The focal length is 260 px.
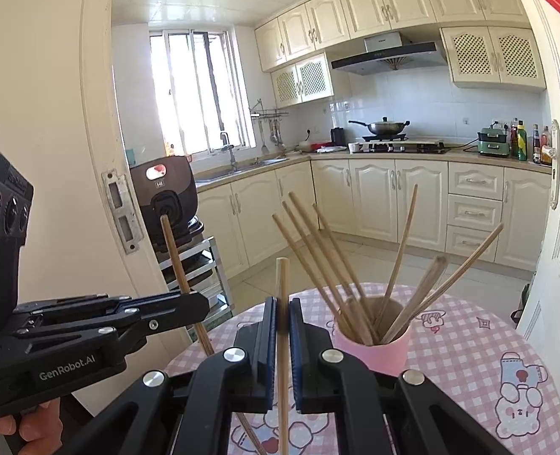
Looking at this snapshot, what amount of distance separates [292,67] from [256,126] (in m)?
0.72

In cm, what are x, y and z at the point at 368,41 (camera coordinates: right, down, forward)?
(69.3, -147.8, 158.4)

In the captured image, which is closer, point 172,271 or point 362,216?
point 172,271

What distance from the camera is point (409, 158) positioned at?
5.285ft

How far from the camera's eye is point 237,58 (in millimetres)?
2213

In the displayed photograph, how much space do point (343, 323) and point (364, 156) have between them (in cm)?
184.4

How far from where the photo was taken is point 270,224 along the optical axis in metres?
2.04

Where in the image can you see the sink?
(256, 164)

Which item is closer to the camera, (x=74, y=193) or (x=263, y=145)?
(x=74, y=193)

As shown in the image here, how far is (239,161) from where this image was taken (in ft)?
7.77

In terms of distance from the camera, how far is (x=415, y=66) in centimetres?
165.0

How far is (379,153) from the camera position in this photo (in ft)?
5.81

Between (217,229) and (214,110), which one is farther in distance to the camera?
(214,110)

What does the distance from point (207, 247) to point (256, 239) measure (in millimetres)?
991

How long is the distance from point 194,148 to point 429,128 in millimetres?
2054

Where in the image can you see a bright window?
(197,96)

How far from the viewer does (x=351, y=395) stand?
0.06 metres

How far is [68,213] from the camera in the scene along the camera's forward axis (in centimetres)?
29.7

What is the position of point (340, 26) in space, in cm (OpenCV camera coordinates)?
(49.3, -166.3, 163.9)
